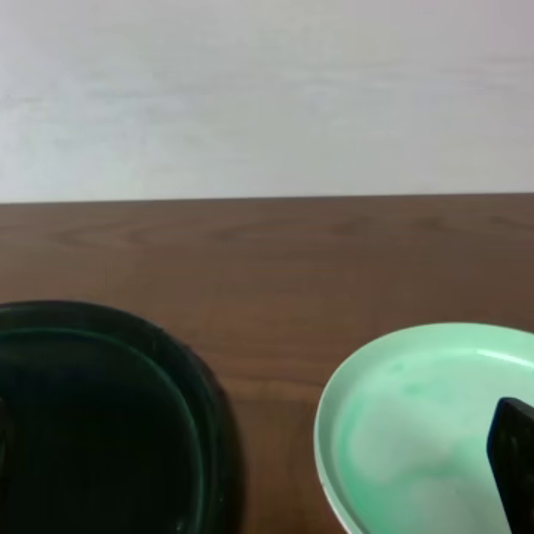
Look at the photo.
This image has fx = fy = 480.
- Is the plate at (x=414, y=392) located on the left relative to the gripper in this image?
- No
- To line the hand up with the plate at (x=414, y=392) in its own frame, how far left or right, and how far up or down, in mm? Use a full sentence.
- The alignment correction needed for the plate at (x=414, y=392) in the gripper frame is 106 mm right and 126 mm down.
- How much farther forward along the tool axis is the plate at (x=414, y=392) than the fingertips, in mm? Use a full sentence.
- The remaining forward travel before the fingers are even with the plate at (x=414, y=392) is 169 mm.
